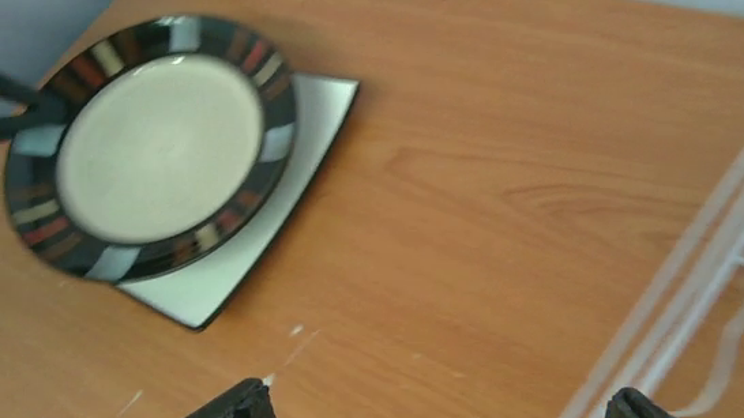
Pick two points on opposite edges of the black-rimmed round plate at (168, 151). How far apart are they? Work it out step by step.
Physical size ~ 22.2 cm
Opposite edges: (37, 254), (266, 39)
Size in pixels = sqrt((266 - 37)**2 + (254 - 39)**2) = 314 px
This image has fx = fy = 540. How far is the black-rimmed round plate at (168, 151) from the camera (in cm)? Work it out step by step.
Distance = focal length * physical size / size in pixels = 540 * 22.2 / 314 = 38.2 cm
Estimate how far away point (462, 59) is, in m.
0.430
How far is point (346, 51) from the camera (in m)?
0.465
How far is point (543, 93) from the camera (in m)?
0.396
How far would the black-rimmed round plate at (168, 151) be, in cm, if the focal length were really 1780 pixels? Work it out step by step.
Distance = focal length * physical size / size in pixels = 1780 * 22.2 / 314 = 125.8 cm
